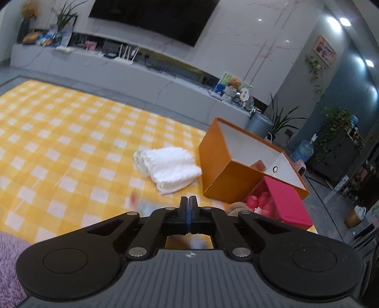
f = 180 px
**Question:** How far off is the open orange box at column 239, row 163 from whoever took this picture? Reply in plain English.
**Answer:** About 340 millimeters.

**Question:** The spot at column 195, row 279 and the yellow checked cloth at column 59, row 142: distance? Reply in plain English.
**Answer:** Estimated: 395 millimeters.

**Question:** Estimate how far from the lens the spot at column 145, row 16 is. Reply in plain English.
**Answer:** I'd estimate 1253 millimeters.

